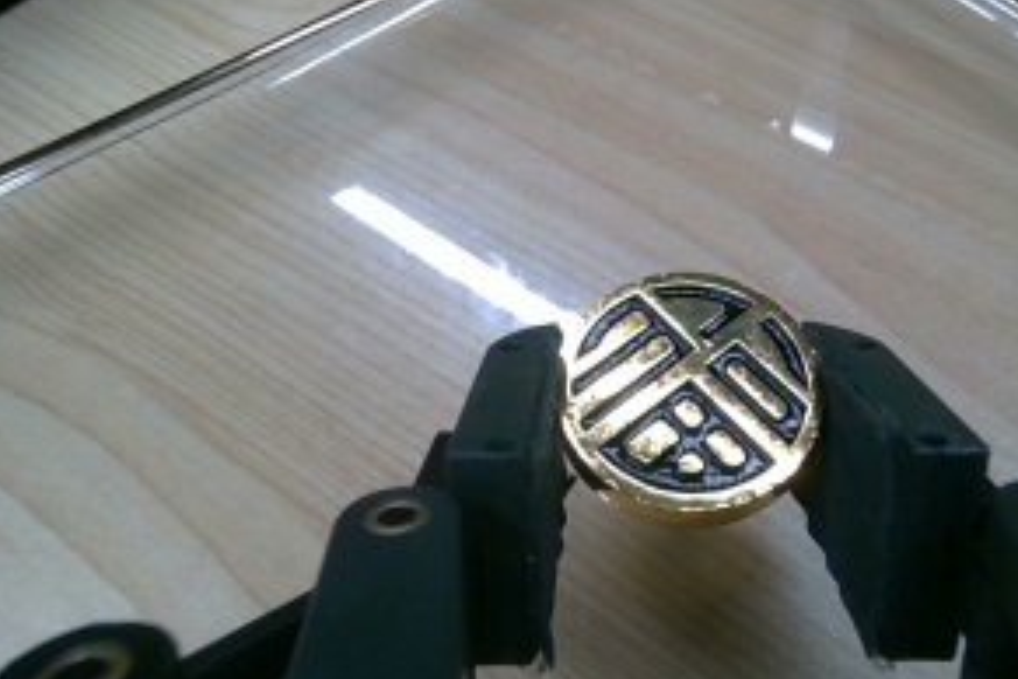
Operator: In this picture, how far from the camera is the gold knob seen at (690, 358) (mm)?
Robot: From the viewpoint of this photo, the gold knob seen at (690, 358) is 92 mm away.
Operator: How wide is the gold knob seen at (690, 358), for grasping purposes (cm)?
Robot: A gripper closing on the gold knob seen at (690, 358) needs an opening of about 2.9 cm.
